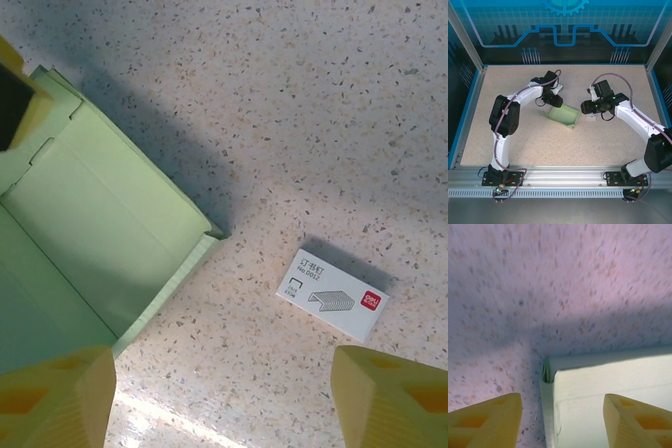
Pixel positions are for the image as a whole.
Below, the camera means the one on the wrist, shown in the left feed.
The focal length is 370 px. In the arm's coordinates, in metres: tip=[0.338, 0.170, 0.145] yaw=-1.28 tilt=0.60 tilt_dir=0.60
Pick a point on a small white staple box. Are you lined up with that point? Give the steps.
Small white staple box: pixel (332, 292)
Spot straight below the gripper: (266, 307)
Error right in the image ≈ 0.038 m
Error up in the image ≈ 0.011 m
Image right, in the arm's axes = (cos(yaw), sin(yaw)) = (cos(-1.28), sin(-1.28)) = (0.287, -0.958)
Image up, in the arm's axes = (-sin(yaw), cos(yaw)) = (0.958, 0.287)
Move = error right × image right + error up × image up = 0.038 × (0.287, -0.958) + 0.011 × (0.958, 0.287) = (0.021, -0.033) m
New position = tip + move = (0.338, 0.170) + (0.021, -0.033) = (0.359, 0.137) m
Distance to move = √(0.021² + (-0.033)²) = 0.039 m
Lined up (within 0.02 m)? 0.039 ≥ 0.02, so no
